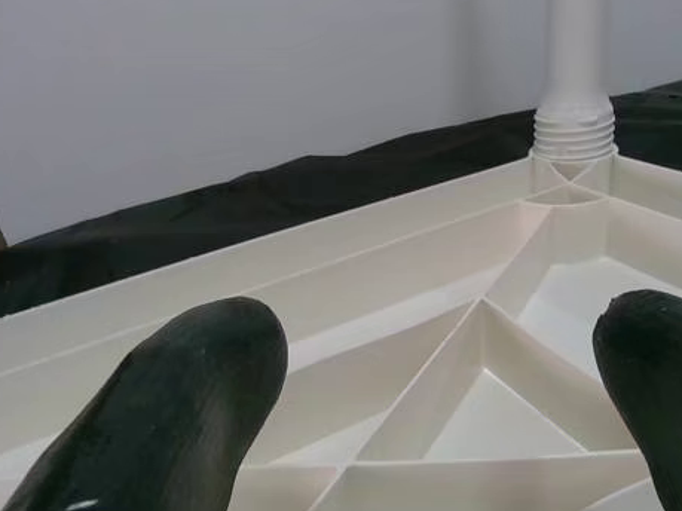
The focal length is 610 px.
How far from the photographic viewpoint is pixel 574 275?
0.958 feet

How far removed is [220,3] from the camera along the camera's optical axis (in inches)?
17.35

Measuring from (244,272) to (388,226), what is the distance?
2.91 inches

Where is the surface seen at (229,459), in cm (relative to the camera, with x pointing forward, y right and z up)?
(8.1, -1.5, -2.8)

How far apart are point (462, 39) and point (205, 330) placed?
47.6cm

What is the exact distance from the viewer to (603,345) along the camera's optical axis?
3.86 inches

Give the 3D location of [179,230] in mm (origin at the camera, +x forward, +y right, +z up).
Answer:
(386, -100, 15)

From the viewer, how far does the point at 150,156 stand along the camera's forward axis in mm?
457

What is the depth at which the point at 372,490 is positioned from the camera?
6.61 inches

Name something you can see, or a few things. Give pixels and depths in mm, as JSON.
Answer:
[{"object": "crossed ribs", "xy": [449, 376], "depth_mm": 215}]

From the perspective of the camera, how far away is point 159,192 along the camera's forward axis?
18.38 inches

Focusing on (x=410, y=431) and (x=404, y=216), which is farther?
(x=404, y=216)

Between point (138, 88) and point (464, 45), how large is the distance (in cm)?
25.8

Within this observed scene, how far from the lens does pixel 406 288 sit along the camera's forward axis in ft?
0.925

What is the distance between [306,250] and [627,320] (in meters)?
0.205

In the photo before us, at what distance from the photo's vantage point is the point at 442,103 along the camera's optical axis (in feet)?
1.683

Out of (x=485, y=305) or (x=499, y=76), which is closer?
(x=485, y=305)
